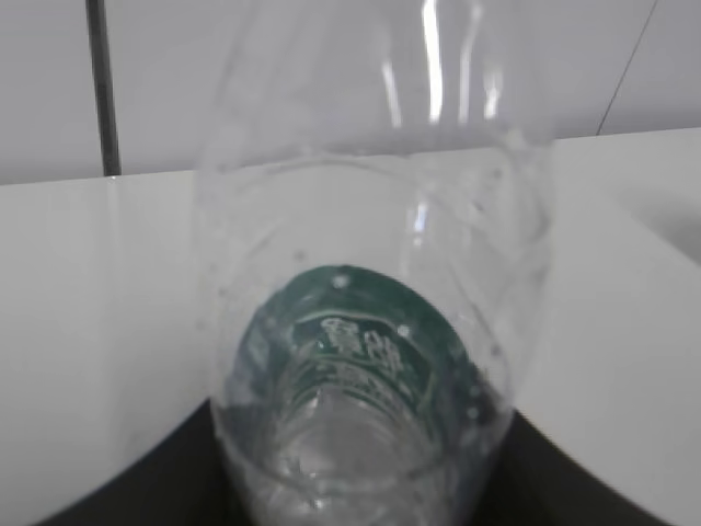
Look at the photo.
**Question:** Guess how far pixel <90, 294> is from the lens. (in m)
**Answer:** 0.214 metres

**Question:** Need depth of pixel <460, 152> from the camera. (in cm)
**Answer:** 39.3 centimetres

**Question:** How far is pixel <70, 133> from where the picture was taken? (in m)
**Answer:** 0.276 metres

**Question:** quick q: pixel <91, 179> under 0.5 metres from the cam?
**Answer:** yes

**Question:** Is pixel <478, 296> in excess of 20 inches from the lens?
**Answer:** no

